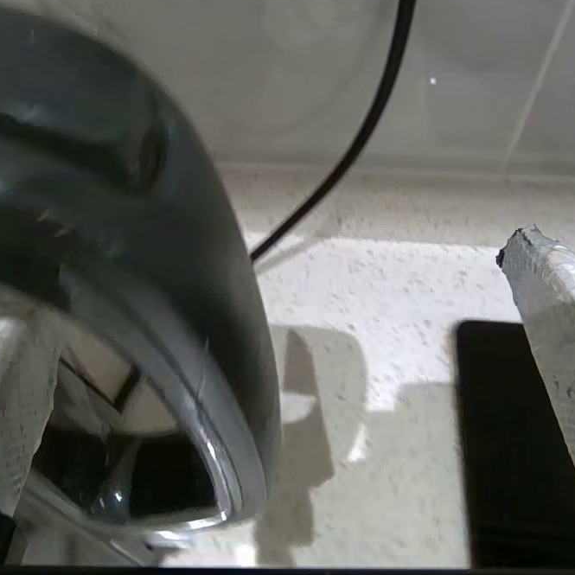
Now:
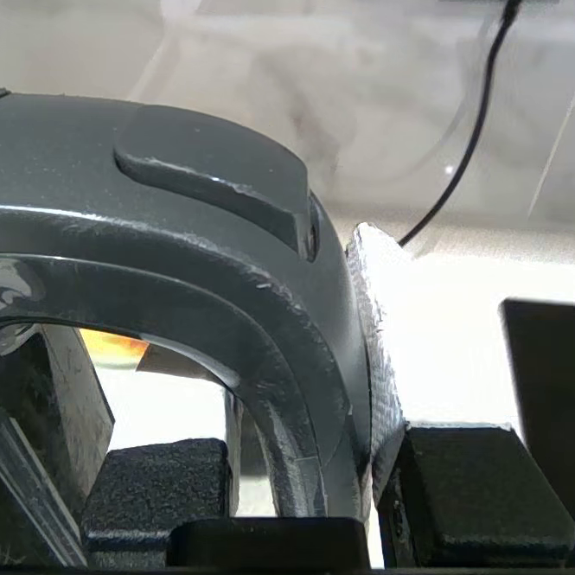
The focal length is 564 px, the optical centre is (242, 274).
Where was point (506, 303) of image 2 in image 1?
[462, 326]
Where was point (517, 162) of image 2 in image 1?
[484, 61]
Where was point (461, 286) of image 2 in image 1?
[384, 296]
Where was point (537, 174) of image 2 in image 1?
[524, 84]
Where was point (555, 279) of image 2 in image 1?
hidden
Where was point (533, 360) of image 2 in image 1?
[506, 452]
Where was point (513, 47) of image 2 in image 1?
out of view
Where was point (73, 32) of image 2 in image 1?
out of view
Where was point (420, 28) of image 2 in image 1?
out of view
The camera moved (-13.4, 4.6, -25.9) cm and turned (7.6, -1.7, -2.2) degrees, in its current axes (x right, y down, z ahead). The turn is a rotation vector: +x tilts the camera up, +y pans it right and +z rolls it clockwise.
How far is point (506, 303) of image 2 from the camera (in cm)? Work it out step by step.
Match in image 1: (462, 326)
Lens distortion: small
Without the rotation = (462, 326) rotated by (-7.6, 1.7, 2.2) degrees = (483, 413)
Disparity in y = 413 - 303 = 110 px
Pixels from centre = 413 - 274 = 139 px
Depth = (focal length · move down - pixels from centre · move ahead) / disparity = (564 · 4.6 - 139 · (-25.9)) / 110 = (2594.4 - (-3600.1)) / 110 = 6194.5 / 110 = 56.3 cm
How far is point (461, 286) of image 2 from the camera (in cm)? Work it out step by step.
Match in image 1: (384, 296)
Lens distortion: small
Without the rotation = (384, 296) rotated by (-7.6, 1.7, 2.2) degrees = (402, 378)
Disparity in y = 378 - 286 = 92 px
Pixels from centre = 378 - 274 = 104 px
Depth = (focal length · move down - pixels from centre · move ahead) / disparity = (564 · 4.6 - 104 · (-25.9)) / 92 = (2594.4 - (-2693.6)) / 92 = 5288 / 92 = 57.5 cm
